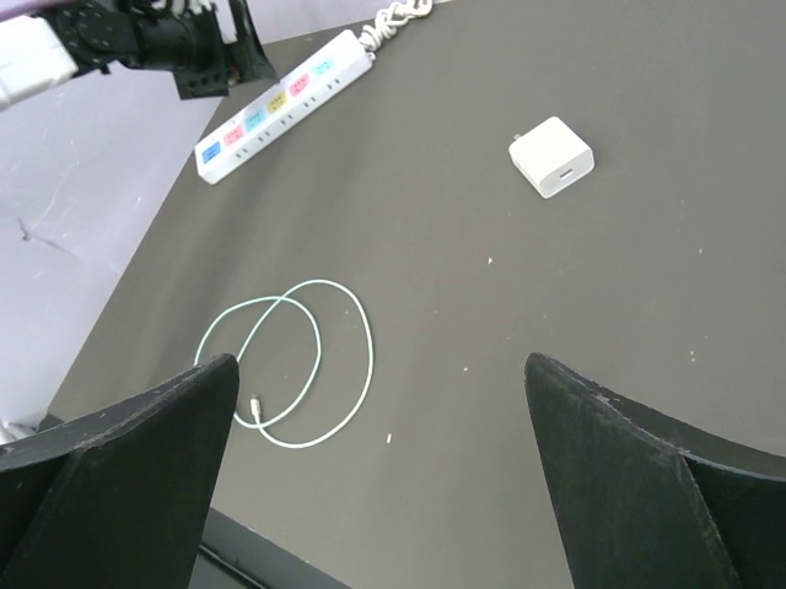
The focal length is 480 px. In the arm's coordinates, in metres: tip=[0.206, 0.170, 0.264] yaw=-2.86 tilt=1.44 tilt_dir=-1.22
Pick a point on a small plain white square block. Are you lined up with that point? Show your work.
Small plain white square block: at (553, 156)
Going straight down, the gripper lands at: (543, 492)
Error right in the picture ≈ 0.060 m
Error up in the picture ≈ 0.272 m
Picture right, in the arm's axes = (cos(yaw), sin(yaw)) = (cos(-2.86), sin(-2.86)) = (-0.961, -0.278)
Picture up, in the arm's axes = (-sin(yaw), cos(yaw)) = (0.278, -0.961)
Move = error right × picture right + error up × picture up = 0.060 × (-0.961, -0.278) + 0.272 × (0.278, -0.961) = (0.018, -0.278) m
New position = tip + move = (0.206, 0.170) + (0.018, -0.278) = (0.224, -0.108) m
Distance to move = √(0.018² + (-0.278)²) = 0.279 m
Lined up (within 0.02 m)? 0.279 ≥ 0.02, so no
